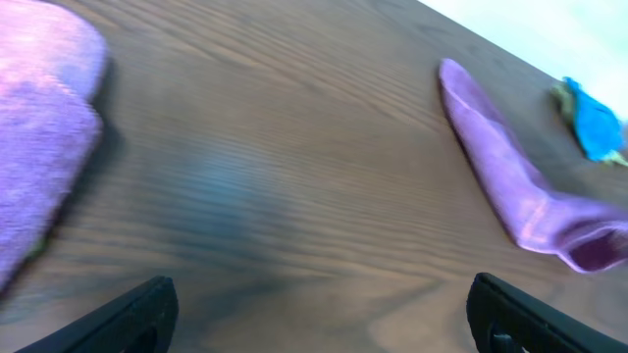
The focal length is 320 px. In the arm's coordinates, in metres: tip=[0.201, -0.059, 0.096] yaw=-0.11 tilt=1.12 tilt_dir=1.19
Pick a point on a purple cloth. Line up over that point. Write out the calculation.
Purple cloth: at (559, 224)
Where the gripper would land: (220, 334)
Error right in the image ~ 0.327 m
Error up in the image ~ 0.121 m
Image right, in the arm's axes = (cos(yaw), sin(yaw)) = (cos(-0.11), sin(-0.11)) = (0.994, -0.110)
Image up, in the arm's axes = (-sin(yaw), cos(yaw)) = (0.110, 0.994)
Move = error right * image right + error up * image up = 0.327 * (0.994, -0.110) + 0.121 * (0.110, 0.994) = (0.338, 0.084) m
Goal = tip + move = (0.201, -0.059) + (0.338, 0.084) = (0.539, 0.025) m
Length of the move = sqrt(0.338**2 + 0.084**2) = 0.348 m
Already lined up (within 0.02 m)? 0.348 >= 0.02, so no
